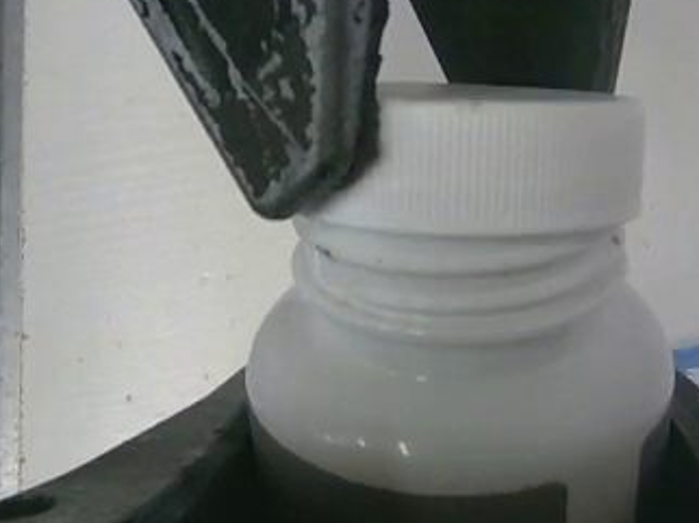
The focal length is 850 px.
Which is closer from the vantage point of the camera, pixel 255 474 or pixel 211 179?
pixel 255 474

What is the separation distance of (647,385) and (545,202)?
2.7 centimetres

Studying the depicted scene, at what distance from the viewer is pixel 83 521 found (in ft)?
0.249

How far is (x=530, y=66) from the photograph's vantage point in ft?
0.337

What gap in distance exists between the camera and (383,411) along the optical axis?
84mm

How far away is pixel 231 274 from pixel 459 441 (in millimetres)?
252

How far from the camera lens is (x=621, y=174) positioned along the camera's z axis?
0.081m

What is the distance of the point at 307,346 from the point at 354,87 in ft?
0.099

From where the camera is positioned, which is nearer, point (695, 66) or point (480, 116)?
point (480, 116)

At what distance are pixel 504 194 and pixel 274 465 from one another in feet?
0.133

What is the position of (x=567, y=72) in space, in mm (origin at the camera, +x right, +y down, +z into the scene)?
(27, -23, 100)

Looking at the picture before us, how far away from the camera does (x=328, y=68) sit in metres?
0.071

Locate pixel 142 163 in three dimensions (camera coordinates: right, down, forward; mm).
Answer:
(-79, -38, 342)

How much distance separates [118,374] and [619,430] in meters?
0.267

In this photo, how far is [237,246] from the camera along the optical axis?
1.081ft

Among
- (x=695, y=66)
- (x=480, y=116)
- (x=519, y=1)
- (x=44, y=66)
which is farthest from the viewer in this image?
(x=44, y=66)

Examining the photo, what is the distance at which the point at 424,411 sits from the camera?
3.24 inches

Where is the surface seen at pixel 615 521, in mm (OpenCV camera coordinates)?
(29, 28, 89)

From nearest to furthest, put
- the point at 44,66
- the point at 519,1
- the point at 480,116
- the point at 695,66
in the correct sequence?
1. the point at 480,116
2. the point at 519,1
3. the point at 695,66
4. the point at 44,66

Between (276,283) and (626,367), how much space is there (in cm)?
24.4

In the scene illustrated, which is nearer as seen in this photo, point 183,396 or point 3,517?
point 3,517

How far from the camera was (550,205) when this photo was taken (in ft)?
0.249

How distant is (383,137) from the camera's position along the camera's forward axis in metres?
0.076
